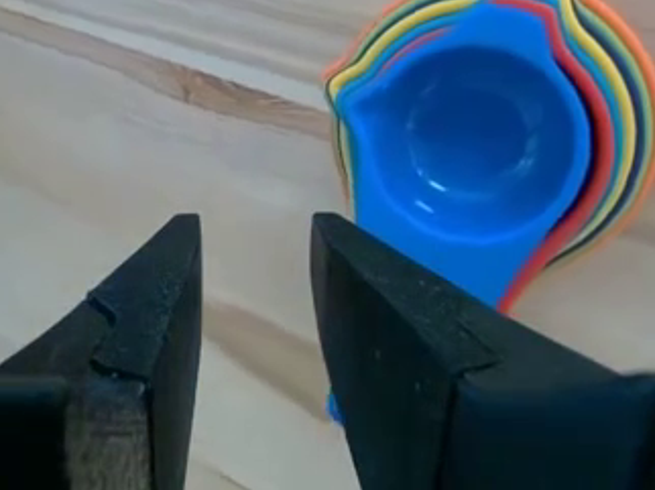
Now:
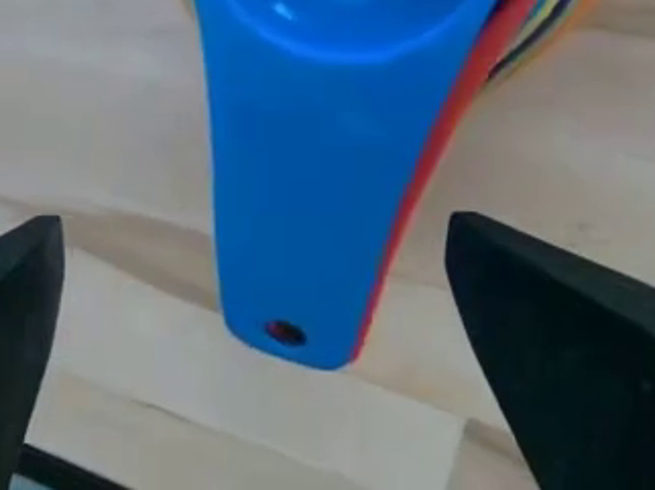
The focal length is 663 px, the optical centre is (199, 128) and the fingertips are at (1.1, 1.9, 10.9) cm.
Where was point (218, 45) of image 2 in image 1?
[370, 214]
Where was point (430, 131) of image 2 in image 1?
[504, 297]
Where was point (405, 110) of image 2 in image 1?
[489, 281]
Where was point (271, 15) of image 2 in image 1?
[409, 203]
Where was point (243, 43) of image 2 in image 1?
[386, 216]
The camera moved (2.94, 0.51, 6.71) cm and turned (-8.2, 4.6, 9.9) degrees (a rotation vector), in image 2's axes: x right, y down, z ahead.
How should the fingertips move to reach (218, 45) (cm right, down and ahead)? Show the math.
Same point in image 1: (370, 214)
Lens distortion: small
Without the rotation = (370, 214) rotated by (8.2, -4.6, -9.9) degrees = (318, 93)
Disparity in x = 318 − 218 = 100 px
Pixels from centre = 318 − 199 = 119 px
Depth = (focal length × move right − pixels from centre × move ahead) ÷ disparity = (663 × 2.94 − 119 × 6.71) ÷ 100 = (1949.22 − 798.49) ÷ 100 = 1150.73 ÷ 100 = 11.5 cm
Right of the camera = (x − centre x) × depth ÷ focal length = (218 − 199) × 11.5 ÷ 663 = 0.3 cm
Down from the camera = (y − centre y) × depth ÷ focal length = (45 − 128) × 11.5 ÷ 663 = -1.4 cm
Offset = (right, down, depth) − fingertips = (0.3, -1.4, 11.5) − (1.1, 1.9, 10.9) = (-0.8, -3.3, 0.6) cm
Between the fingers? no
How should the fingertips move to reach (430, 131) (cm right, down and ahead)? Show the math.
Same point in image 1: (504, 297)
Lens distortion: small, but the shift is too small to rely on once the turn is undone
Depth ≈ 11.3 cm
Right of the camera = (x − centre x) × depth ÷ focal length = (430 − 199) × 11.3 ÷ 663 = 3.9 cm
Down from the camera = (y − centre y) × depth ÷ focal length = (131 − 128) × 11.3 ÷ 663 = 0.1 cm
Offset = (right, down, depth) − fingertips = (3.9, 0.1, 11.3) − (1.1, 1.9, 10.9) = (2.8, -1.8, 0.4) cm
Between the fingers? maybe
